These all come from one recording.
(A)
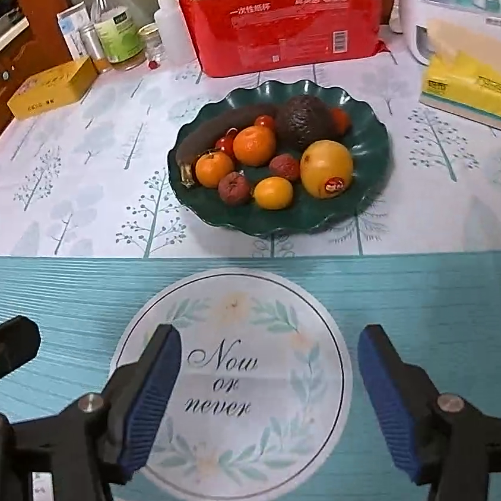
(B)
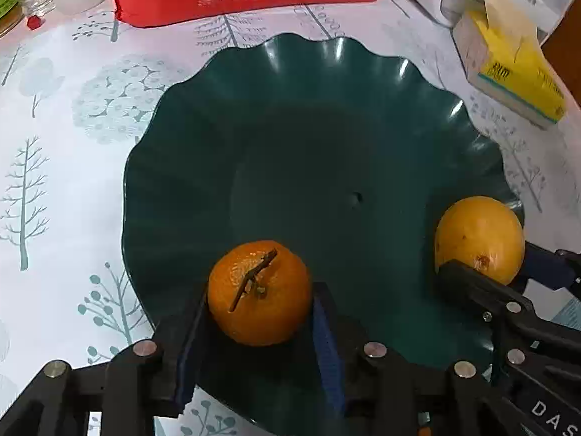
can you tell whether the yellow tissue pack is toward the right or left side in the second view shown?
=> right
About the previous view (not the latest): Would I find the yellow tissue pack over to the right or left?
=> right
